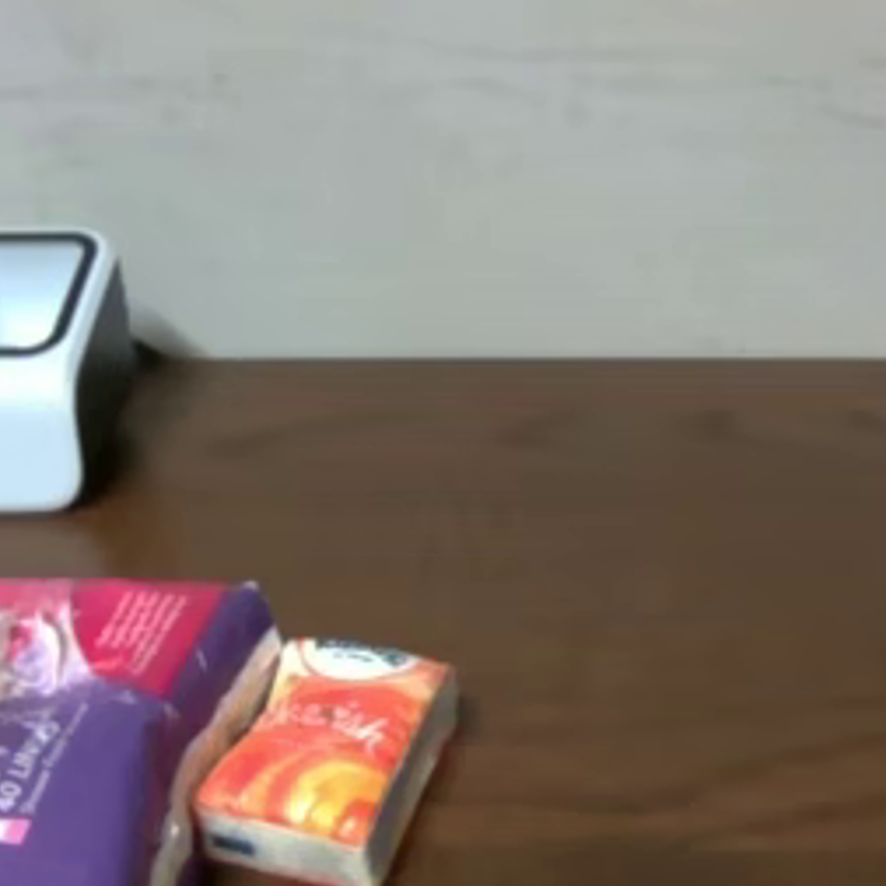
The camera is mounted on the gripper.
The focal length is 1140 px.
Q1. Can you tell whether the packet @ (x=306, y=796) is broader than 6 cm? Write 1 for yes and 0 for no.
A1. 0

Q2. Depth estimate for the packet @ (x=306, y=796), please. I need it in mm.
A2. 289 mm

